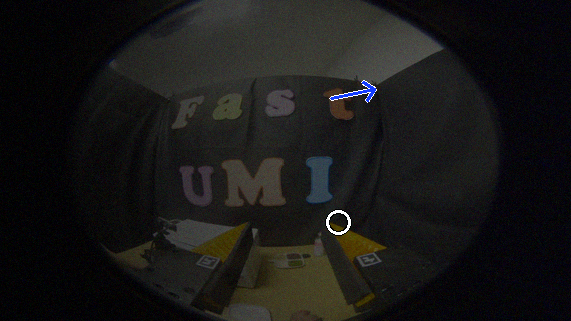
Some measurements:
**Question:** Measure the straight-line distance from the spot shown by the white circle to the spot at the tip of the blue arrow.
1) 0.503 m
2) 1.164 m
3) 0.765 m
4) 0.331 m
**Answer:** 2) 1.164 m

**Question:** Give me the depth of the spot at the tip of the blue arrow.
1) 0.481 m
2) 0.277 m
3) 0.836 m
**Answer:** 3) 0.836 m

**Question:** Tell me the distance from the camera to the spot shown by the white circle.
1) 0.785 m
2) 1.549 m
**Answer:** 1) 0.785 m

